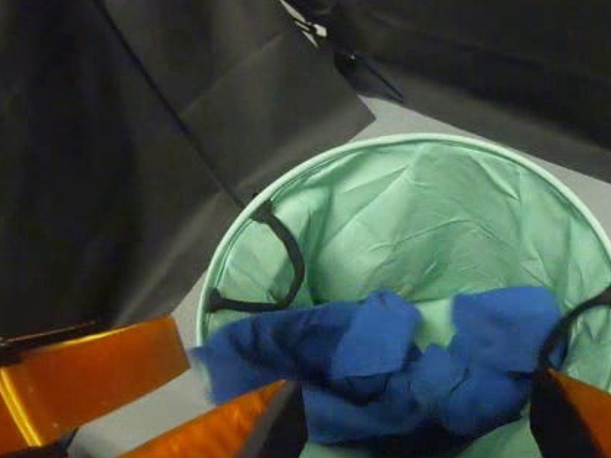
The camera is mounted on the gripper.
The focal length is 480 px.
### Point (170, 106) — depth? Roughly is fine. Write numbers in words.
Forty-one inches

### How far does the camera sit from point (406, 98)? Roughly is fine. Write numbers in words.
Fifty-two inches

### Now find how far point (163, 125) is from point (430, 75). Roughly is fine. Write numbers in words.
Twenty-seven inches

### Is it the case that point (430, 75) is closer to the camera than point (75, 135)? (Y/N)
N

